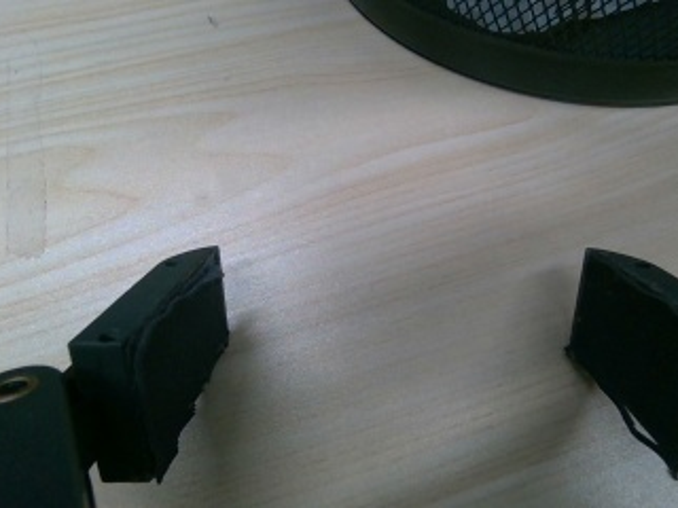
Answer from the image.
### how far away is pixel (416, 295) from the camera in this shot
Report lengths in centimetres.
The camera is 12.1 centimetres from pixel (416, 295).

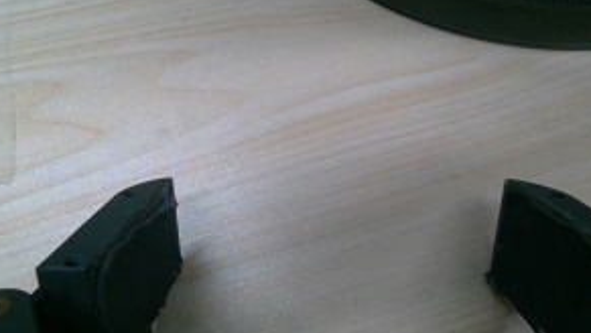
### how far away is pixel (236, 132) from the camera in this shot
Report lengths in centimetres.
The camera is 13.7 centimetres from pixel (236, 132).

